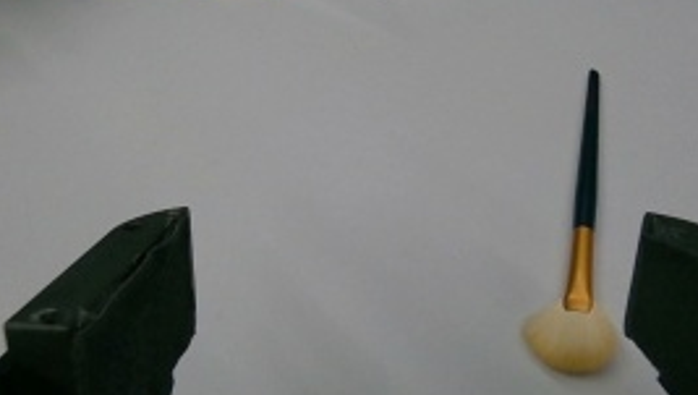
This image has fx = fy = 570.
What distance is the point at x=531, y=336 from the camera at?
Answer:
7.0 in
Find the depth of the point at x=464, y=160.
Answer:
9.4 in
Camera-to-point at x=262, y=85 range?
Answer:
11.6 in
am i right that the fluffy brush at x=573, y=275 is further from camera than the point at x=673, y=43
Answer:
nope
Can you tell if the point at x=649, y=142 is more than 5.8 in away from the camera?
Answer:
yep
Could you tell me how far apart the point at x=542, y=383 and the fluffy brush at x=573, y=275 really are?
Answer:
1.5 in
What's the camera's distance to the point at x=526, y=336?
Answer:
7.1 in
